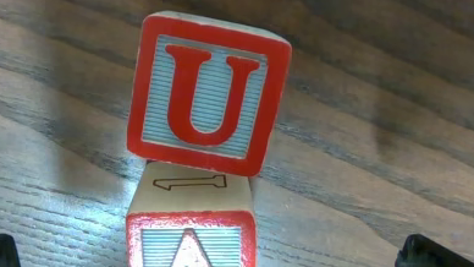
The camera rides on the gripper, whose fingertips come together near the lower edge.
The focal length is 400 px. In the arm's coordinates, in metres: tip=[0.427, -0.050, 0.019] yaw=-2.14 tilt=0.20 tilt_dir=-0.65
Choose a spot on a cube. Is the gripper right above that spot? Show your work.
Cube: pixel (191, 266)
Where the gripper would land: (200, 258)
Error right in the image ≈ -0.002 m
Error up in the image ≈ 0.000 m
Image right, in the arm's axes = (cos(yaw), sin(yaw)) = (cos(-2.14), sin(-2.14)) = (-0.539, -0.842)
Image up, in the arm's axes = (-sin(yaw), cos(yaw)) = (0.842, -0.539)
Move = error right · image right + error up · image up = -0.002 · (-0.539, -0.842) + 0.000 · (0.842, -0.539) = (0.001, 0.002) m
Goal = tip + move = (0.427, -0.050) + (0.001, 0.002) = (0.428, -0.048) m
Distance to move = √(0.001² + 0.002²) = 0.002 m
Lined up (within 0.02 m)? 0.002 < 0.02, so yes
